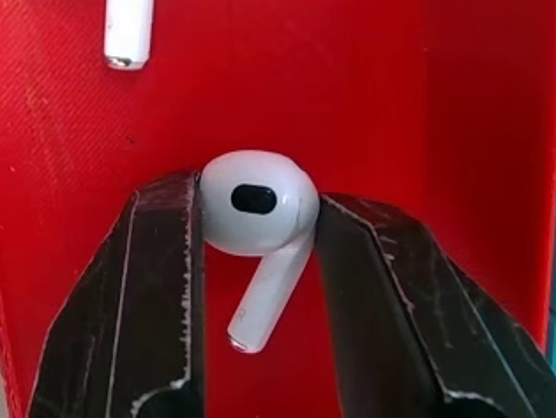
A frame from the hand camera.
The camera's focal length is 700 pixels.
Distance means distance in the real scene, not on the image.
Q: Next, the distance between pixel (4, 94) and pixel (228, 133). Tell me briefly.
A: Best guess: 3.2 cm.
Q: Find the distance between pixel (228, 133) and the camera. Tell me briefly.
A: About 10.3 cm from the camera.
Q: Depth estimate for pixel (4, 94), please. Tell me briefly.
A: Approximately 9.2 cm.
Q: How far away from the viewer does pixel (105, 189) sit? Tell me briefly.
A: Approximately 10.0 cm.
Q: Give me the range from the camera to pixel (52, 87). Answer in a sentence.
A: Its depth is about 9.4 cm.
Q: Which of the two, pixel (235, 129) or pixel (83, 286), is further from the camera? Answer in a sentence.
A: Pixel (235, 129) lies farther out.
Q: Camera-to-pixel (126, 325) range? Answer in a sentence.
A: It's about 6.4 cm away.
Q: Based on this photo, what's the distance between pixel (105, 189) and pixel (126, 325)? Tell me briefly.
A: Around 4.0 cm, point to point.
